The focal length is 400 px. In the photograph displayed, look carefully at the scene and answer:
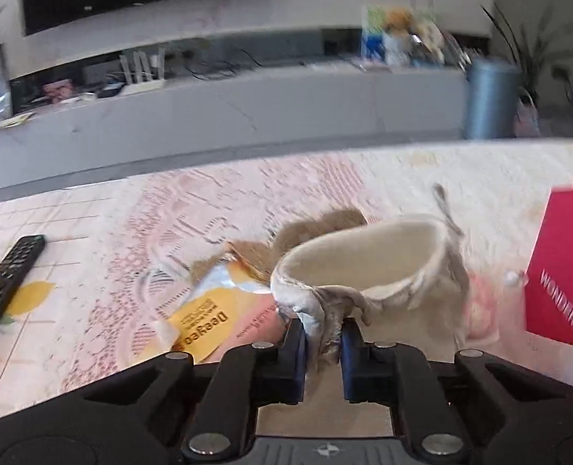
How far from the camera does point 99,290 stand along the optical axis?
34.9 cm

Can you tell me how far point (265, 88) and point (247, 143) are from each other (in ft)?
0.842

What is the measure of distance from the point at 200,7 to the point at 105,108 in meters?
0.616

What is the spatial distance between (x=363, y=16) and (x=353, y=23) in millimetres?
63

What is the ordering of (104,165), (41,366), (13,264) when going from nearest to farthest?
(41,366) → (13,264) → (104,165)

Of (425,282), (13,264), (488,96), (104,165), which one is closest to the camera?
(425,282)

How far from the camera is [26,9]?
1.332 metres

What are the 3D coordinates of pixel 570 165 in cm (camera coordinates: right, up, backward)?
(44.7, 10.9, -50.8)

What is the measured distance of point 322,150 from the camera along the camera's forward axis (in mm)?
1680

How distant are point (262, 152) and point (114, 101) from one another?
27.46 inches

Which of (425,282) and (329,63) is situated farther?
(329,63)

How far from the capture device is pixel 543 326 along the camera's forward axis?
22.2cm

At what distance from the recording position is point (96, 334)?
302 mm

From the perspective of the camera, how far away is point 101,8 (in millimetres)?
1420

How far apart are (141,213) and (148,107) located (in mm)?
1296

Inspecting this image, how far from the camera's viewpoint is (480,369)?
0.080m

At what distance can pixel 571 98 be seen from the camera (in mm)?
1969

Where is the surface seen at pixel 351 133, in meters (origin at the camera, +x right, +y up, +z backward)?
(0.289, 0.449, -1.746)

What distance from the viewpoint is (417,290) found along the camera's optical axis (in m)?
0.141

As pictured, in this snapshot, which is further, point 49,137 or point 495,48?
point 495,48

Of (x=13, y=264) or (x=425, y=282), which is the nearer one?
(x=425, y=282)

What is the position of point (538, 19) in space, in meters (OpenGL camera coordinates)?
(1.401, 1.236, -1.693)

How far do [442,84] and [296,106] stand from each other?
68.7cm
